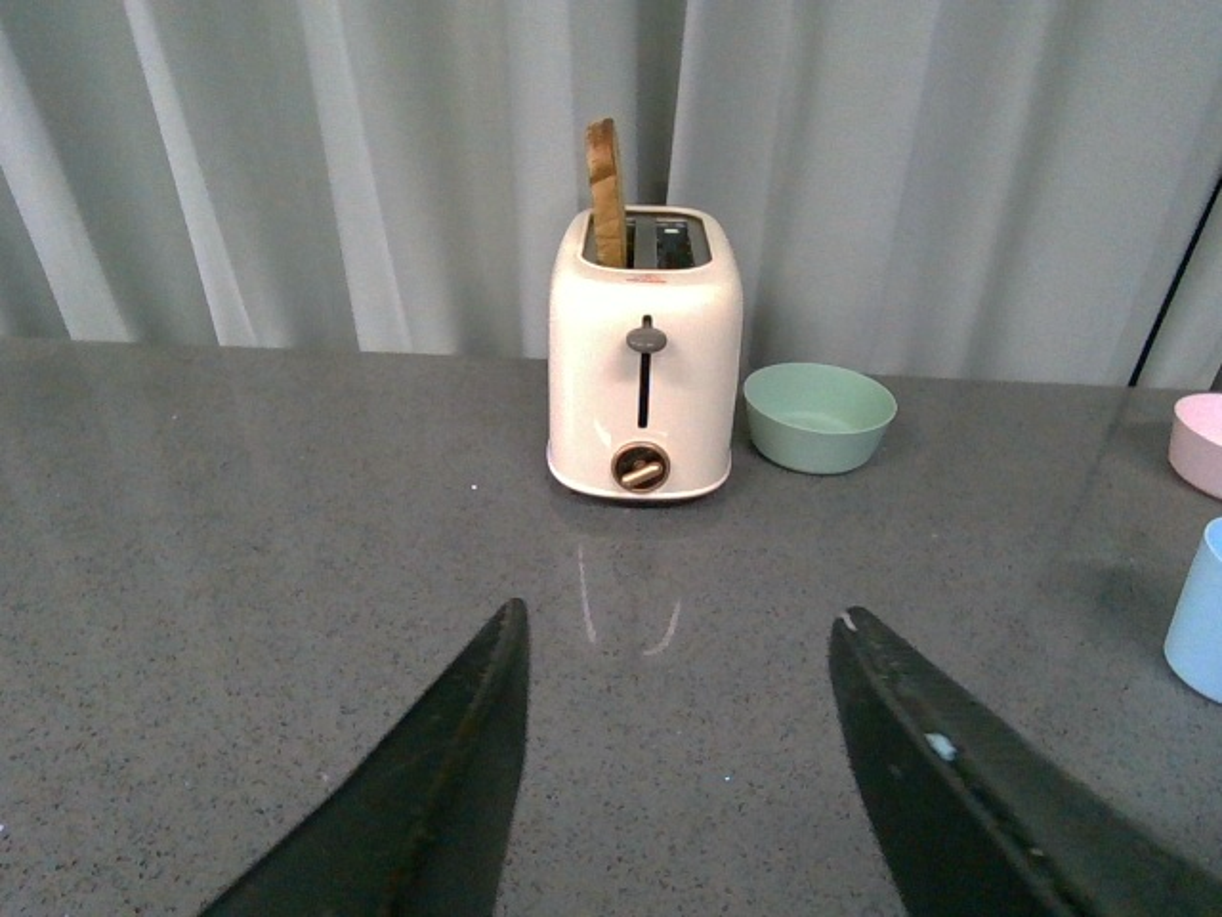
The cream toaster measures 0.125 m across.
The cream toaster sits 0.454 m from the camera.
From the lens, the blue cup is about 0.407 m away.
